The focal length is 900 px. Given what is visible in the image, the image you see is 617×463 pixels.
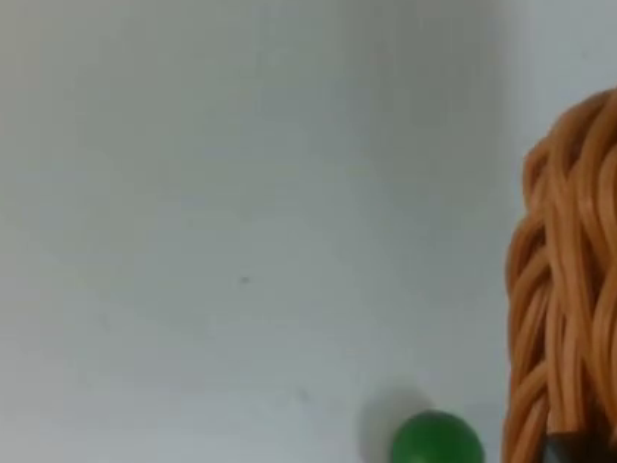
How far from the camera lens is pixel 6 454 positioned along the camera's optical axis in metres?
0.363

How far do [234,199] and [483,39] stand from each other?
0.548 ft

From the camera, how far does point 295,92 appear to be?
43.1 centimetres

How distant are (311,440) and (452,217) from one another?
5.30 inches

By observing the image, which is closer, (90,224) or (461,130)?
(90,224)

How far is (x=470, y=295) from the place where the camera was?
0.467 m

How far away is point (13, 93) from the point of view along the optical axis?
374mm

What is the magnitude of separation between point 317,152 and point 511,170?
0.377 feet

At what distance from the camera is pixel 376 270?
0.444 meters

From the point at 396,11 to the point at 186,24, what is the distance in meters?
0.113

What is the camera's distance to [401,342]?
0.448 m

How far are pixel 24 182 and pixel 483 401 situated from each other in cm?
25.2

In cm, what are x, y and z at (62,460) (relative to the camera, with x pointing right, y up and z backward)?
(-10.2, -9.5, -37.3)

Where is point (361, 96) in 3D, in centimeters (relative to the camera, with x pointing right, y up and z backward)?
(2.6, 6.6, -44.7)

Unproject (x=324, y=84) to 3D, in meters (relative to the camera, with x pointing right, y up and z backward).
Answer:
(0.008, 0.071, -0.438)

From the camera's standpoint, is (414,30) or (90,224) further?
(414,30)

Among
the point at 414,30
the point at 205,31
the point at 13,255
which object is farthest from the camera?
the point at 414,30

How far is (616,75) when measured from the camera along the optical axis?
521 mm

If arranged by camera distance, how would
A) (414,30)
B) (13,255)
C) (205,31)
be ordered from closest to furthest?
(13,255) < (205,31) < (414,30)

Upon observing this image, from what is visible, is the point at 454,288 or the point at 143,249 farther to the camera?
the point at 454,288

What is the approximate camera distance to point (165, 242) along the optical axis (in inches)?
15.67

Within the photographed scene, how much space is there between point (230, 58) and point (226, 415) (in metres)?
0.163

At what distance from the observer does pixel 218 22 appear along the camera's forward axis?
0.416 meters
